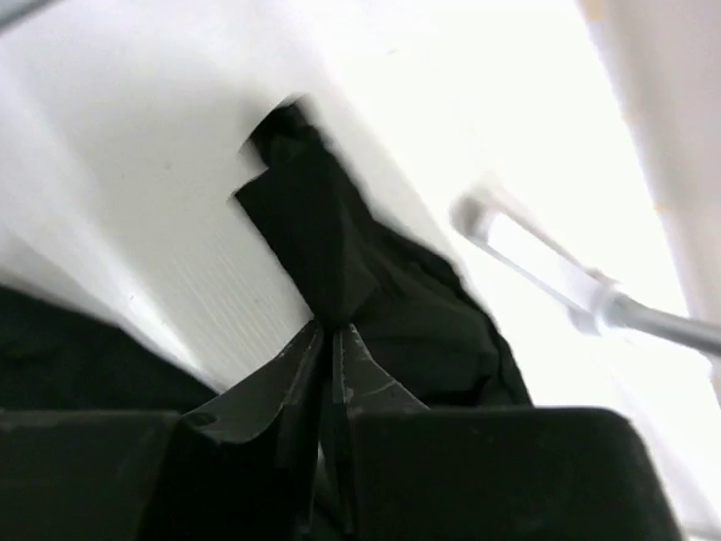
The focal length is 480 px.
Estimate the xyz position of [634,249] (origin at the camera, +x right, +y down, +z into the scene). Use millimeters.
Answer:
(283, -22, 490)

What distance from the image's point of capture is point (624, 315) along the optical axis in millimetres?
428

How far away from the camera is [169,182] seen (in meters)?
0.300

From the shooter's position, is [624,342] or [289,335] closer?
[289,335]

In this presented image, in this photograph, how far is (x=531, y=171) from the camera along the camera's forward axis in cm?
42.2

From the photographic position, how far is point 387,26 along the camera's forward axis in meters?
0.350

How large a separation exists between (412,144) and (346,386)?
0.307 metres

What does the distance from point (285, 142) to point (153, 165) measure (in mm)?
86

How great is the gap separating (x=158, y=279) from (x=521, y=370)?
0.327 meters

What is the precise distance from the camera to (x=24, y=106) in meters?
0.264

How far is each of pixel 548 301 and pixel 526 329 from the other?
3.5 centimetres

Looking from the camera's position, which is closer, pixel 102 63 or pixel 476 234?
pixel 102 63

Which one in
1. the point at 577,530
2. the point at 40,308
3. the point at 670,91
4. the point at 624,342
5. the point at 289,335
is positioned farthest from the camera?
the point at 624,342

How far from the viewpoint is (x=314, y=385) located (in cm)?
9.2

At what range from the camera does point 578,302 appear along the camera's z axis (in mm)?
439

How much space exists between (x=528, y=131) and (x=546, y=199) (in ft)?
0.208

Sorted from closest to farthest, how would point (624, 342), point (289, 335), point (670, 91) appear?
1. point (289, 335)
2. point (670, 91)
3. point (624, 342)

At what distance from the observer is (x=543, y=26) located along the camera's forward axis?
0.410 meters

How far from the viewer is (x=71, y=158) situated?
27.6 centimetres

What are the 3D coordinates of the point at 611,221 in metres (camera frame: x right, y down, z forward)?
(0.249, -0.049, 0.472)

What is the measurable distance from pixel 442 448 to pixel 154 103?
12.38 inches

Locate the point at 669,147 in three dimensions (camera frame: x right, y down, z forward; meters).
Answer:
(0.291, -0.116, 0.447)

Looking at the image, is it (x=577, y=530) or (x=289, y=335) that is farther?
(x=289, y=335)
